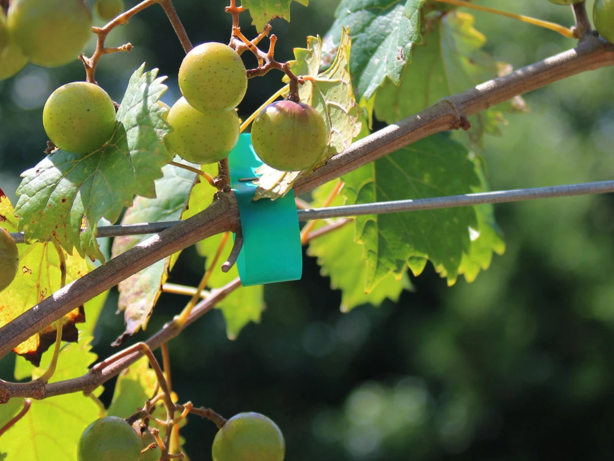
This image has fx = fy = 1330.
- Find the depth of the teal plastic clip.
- 41.6 cm
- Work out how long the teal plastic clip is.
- 4.7 cm
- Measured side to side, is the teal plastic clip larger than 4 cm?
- no
